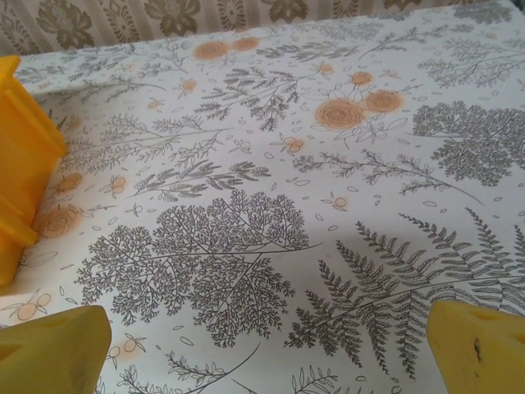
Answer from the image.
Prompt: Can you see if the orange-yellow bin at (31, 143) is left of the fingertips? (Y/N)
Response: Y

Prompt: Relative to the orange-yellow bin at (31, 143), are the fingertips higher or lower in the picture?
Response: The fingertips are lower in the picture.

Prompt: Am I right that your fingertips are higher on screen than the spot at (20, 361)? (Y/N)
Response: Y.

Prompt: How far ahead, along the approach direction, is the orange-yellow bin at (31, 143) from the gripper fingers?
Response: I'd say 176mm.

